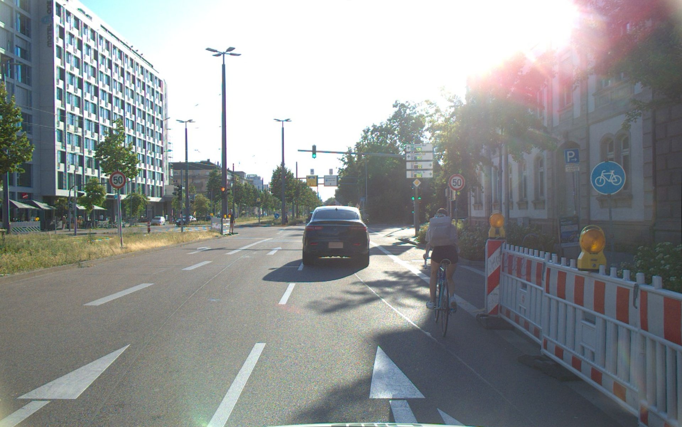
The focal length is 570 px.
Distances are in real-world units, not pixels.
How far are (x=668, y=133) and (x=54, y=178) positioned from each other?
263ft

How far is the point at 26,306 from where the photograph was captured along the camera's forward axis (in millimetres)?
9256

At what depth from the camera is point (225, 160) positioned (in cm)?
4027

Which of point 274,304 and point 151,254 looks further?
point 151,254

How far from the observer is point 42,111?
260 ft

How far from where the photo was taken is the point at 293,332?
745 cm

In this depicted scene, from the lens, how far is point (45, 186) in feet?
260

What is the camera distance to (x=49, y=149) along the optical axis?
79.2m

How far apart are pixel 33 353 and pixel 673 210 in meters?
16.3

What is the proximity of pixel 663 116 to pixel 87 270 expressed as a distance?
1657cm

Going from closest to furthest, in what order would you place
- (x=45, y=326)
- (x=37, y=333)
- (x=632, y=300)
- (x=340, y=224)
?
(x=37, y=333)
(x=45, y=326)
(x=632, y=300)
(x=340, y=224)

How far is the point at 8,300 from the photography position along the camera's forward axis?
986 centimetres

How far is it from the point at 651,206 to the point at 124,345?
16.1 m

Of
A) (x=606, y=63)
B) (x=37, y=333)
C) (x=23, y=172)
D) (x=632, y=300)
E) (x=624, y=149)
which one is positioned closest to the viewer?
(x=37, y=333)

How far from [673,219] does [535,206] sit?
11.5 metres

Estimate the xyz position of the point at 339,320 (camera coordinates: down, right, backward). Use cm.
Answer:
(152, -11, -830)

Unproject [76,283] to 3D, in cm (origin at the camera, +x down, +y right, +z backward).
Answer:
(150, -583, -1237)

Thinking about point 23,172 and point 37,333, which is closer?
point 37,333

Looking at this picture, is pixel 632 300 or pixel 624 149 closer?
pixel 632 300

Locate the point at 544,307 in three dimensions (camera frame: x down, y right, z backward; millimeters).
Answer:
(1037, 2200, -6392)

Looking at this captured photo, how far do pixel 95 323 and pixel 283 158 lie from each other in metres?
63.3

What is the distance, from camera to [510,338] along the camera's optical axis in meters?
7.21

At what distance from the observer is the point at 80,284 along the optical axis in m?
12.1
